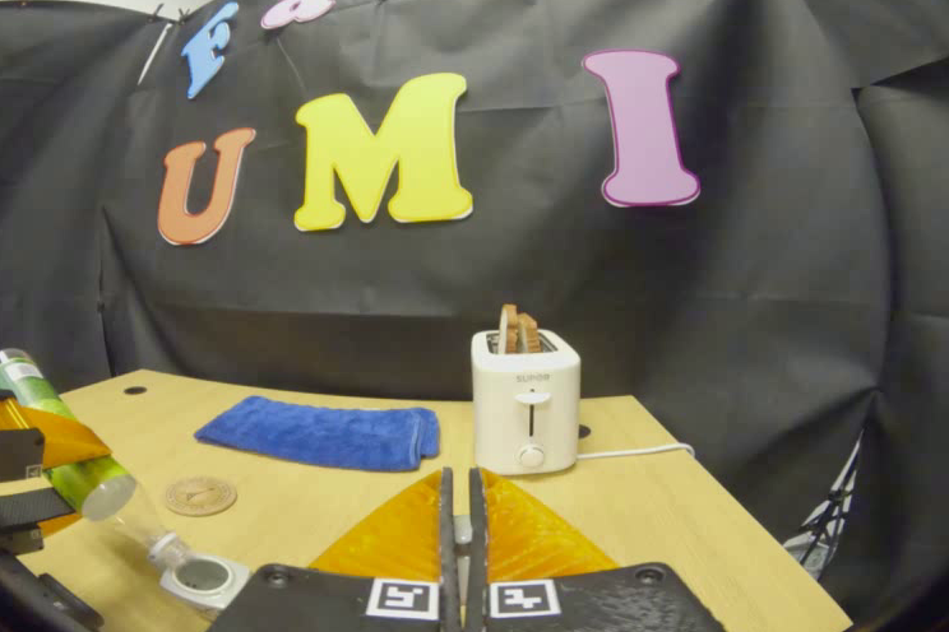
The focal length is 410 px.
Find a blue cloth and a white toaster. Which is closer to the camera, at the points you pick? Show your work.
Blue cloth: pixel (379, 441), depth ≈ 50.8 cm
White toaster: pixel (527, 384), depth ≈ 41.4 cm
Depths: 41.4 < 50.8
Closer to the camera: white toaster
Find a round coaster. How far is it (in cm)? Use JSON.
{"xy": [198, 495], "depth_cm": 34.2}
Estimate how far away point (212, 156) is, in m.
0.779
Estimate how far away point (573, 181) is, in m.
0.595
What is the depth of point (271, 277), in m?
0.731
